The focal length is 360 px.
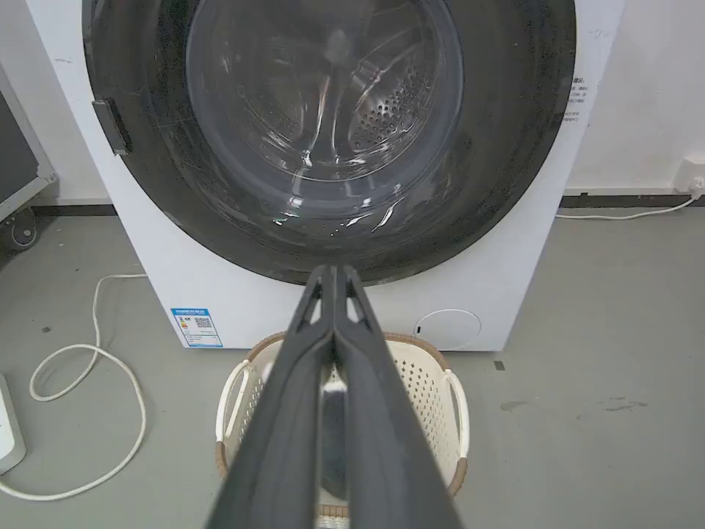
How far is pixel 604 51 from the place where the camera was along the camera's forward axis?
0.349 metres

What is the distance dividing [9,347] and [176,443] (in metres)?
0.507

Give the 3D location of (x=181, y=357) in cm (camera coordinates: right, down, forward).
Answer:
(-34.1, 18.6, 70.5)

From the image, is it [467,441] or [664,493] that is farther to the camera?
[664,493]

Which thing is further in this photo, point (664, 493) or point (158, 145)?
point (664, 493)

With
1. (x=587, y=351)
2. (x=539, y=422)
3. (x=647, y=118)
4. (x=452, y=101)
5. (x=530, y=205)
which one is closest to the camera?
(x=452, y=101)

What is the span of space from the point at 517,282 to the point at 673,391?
1.230 feet

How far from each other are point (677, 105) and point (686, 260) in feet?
1.288

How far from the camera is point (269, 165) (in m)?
0.487

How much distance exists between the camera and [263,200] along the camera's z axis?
1.550ft

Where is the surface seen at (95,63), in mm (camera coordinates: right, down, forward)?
(-261, -204, 341)

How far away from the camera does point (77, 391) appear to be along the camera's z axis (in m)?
0.656

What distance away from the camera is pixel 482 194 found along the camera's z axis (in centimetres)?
41.0

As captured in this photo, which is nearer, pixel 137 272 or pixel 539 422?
pixel 539 422

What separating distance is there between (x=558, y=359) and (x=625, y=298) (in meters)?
0.265

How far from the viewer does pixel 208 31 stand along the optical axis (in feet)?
1.206

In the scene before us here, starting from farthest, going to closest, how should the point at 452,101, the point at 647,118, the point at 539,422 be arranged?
1. the point at 647,118
2. the point at 539,422
3. the point at 452,101

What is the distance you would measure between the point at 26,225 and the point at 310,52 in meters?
1.137

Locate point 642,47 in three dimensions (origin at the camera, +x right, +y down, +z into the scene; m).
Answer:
(0.670, -0.502, 0.793)

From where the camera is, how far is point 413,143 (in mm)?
453

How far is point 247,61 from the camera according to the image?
398 millimetres

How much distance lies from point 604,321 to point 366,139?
2.113 feet

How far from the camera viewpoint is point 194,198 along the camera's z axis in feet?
1.440
